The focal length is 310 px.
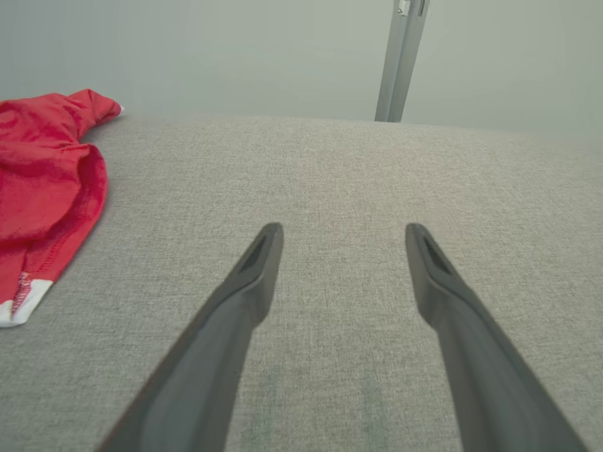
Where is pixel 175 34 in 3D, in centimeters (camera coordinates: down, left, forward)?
(-37.1, 24.3, 59.6)

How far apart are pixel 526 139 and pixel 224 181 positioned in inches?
15.66

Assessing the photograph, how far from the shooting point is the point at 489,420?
52 millimetres

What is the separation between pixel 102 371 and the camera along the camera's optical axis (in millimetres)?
154

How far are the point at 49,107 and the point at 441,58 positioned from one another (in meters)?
0.674

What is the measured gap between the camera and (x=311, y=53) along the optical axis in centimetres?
61.1

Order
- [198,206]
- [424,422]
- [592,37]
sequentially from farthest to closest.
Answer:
[592,37]
[198,206]
[424,422]

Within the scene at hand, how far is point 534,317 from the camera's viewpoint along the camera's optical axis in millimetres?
171

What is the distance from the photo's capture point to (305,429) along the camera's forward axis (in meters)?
0.137

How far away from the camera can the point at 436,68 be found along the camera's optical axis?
2.070 feet

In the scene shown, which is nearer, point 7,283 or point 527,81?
point 7,283

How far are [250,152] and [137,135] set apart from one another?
125mm

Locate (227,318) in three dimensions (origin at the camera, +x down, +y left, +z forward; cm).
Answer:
(2.1, 1.7, 7.3)

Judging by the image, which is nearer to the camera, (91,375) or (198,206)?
(91,375)

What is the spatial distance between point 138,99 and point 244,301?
749mm

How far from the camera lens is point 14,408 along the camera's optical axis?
0.143m

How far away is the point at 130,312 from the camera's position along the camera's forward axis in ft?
0.577

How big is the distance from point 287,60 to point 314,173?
455 mm

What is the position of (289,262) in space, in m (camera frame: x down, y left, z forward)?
(0.023, 0.007, 0.201)

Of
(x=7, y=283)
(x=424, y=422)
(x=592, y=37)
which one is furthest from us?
(x=592, y=37)

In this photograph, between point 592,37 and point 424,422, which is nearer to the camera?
point 424,422

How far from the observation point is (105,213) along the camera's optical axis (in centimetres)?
23.3

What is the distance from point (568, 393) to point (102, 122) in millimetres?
465
